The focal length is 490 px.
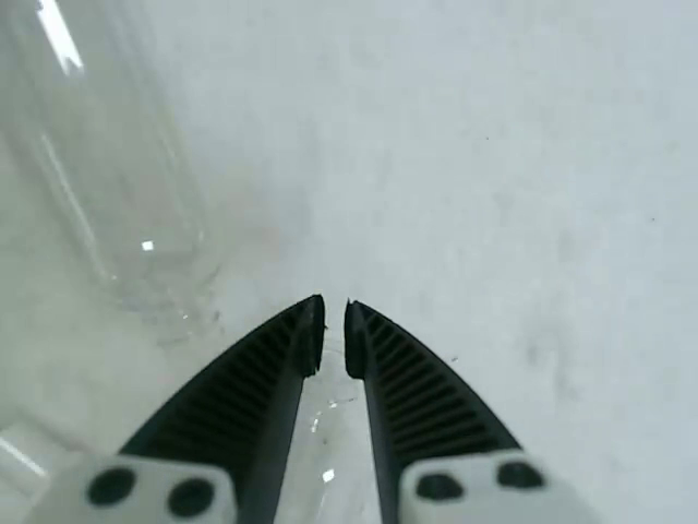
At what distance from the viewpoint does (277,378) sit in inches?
4.07

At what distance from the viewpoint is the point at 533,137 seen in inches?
5.81

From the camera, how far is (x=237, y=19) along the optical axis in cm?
13.8

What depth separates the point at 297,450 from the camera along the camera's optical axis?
169mm

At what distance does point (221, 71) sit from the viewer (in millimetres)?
141

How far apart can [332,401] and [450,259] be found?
6.2 cm

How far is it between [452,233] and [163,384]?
10.6 centimetres

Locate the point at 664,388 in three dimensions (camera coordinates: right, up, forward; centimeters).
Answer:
(10.4, -4.2, 16.7)

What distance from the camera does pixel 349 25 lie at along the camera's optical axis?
0.139 m

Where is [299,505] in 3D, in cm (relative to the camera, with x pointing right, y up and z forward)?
(-2.0, -8.6, 17.4)

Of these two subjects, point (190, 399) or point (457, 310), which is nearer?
point (190, 399)

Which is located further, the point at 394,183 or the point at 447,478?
the point at 394,183

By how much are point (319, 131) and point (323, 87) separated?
0.040 feet

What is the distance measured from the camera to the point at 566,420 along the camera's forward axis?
168 millimetres

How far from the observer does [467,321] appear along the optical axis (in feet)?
0.524

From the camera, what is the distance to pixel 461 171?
149 mm

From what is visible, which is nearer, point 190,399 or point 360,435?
point 190,399

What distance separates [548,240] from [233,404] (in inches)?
4.27

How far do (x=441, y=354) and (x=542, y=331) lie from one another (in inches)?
1.33

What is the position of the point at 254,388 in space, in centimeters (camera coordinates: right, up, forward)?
(-2.1, -2.5, 9.9)

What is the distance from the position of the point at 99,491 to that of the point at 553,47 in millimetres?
151
